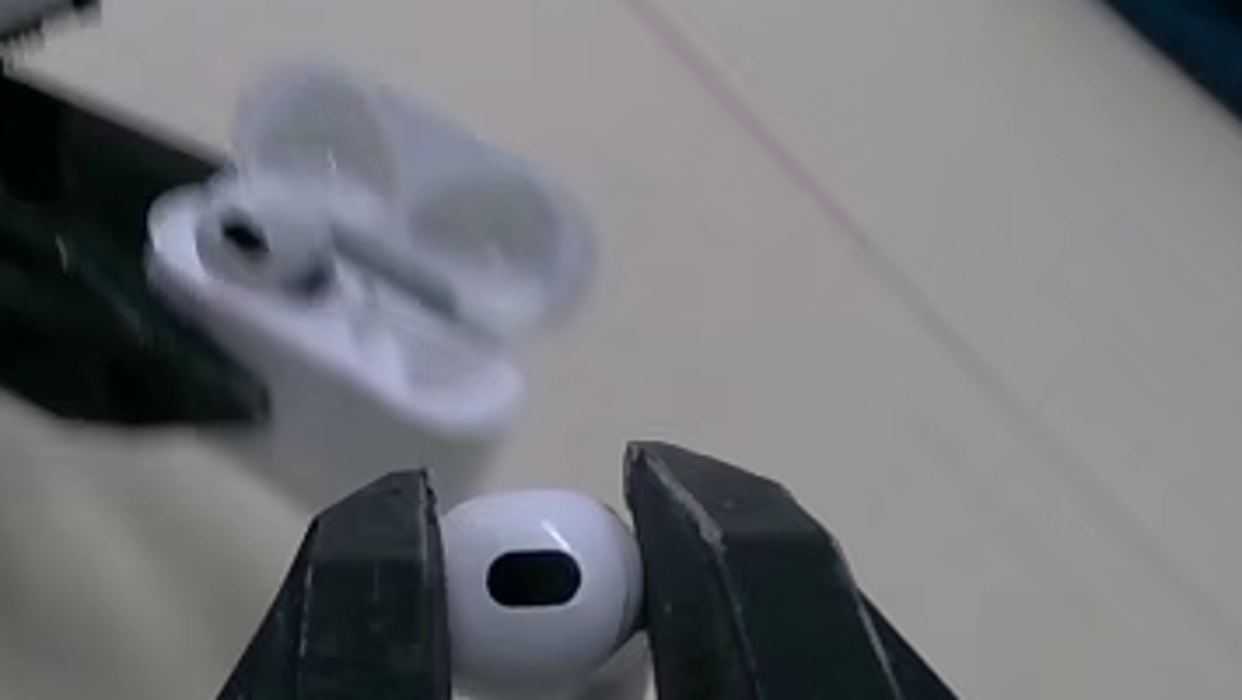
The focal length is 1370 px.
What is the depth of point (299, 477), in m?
0.175
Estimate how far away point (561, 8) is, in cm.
47.7
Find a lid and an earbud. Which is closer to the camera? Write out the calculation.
Lid: at (425, 197), depth ≈ 17.5 cm
Earbud: at (540, 565), depth ≈ 9.3 cm
Comparison: 9.3 < 17.5
Closer: earbud
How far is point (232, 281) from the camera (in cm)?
17.1
